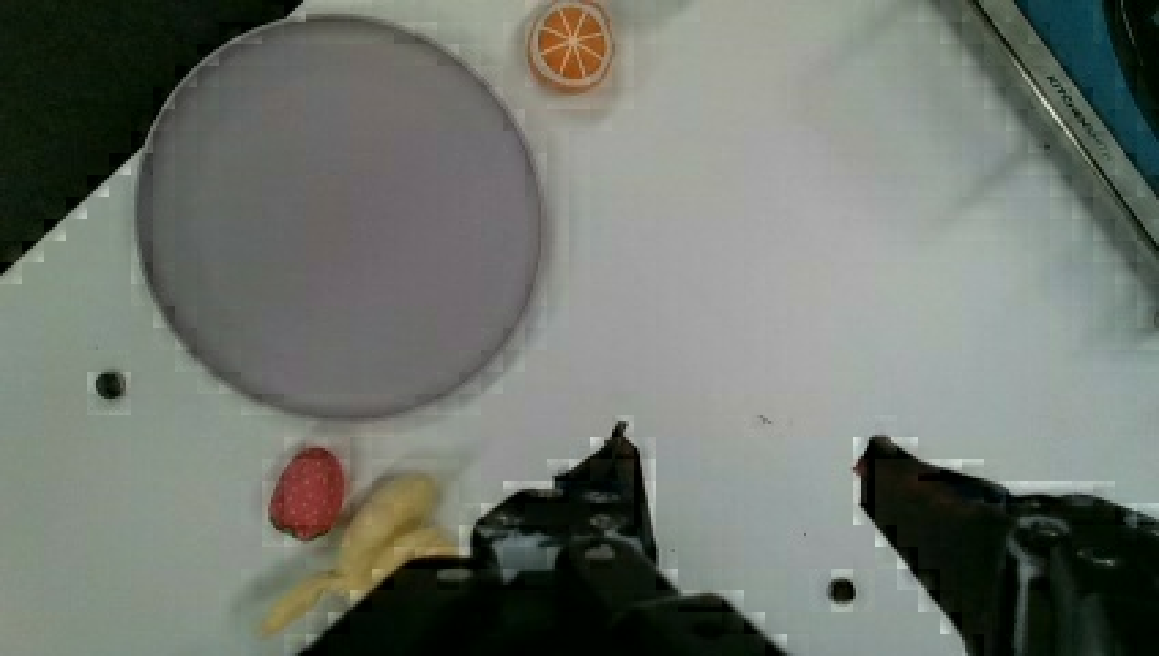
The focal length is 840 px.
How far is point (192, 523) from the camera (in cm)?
54.4
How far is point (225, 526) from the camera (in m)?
0.543
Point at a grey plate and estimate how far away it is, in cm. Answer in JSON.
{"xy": [340, 211], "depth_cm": 53.6}
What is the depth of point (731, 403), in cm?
54.2
